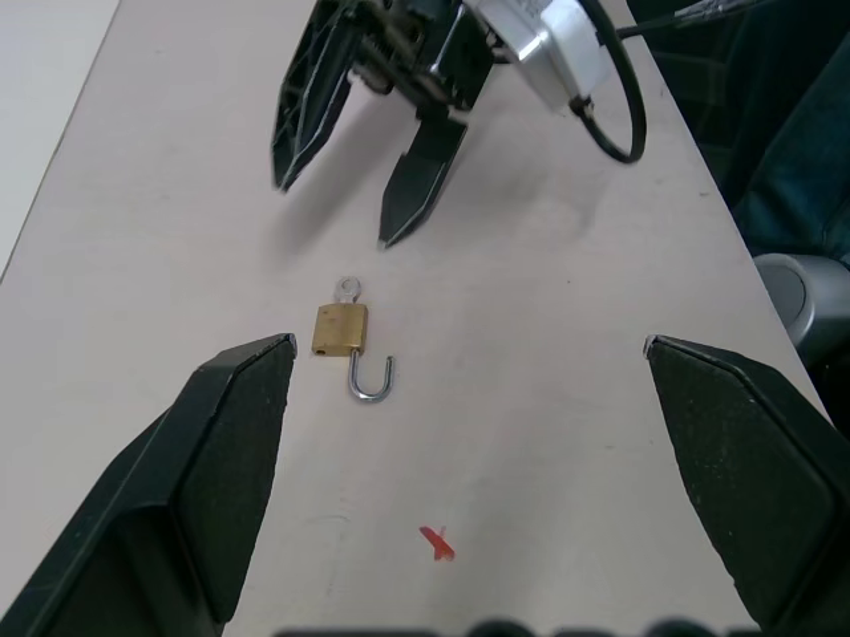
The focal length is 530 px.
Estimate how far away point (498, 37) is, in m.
0.183
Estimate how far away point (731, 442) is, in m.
0.076
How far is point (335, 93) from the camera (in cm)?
20.7
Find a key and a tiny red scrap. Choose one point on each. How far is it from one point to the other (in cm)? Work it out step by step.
Key: pixel (348, 287), depth ≈ 24.6 cm
Tiny red scrap: pixel (436, 542), depth ≈ 18.6 cm
Offset across the image ≈ 10.3 cm
Depth offset = 24.6 - 18.6 = 6.0 cm
Straight-line distance = sqrt(offset across the image^2 + depth offset^2) = sqrt(10.3^2 + 6.0^2) = 11.9 cm
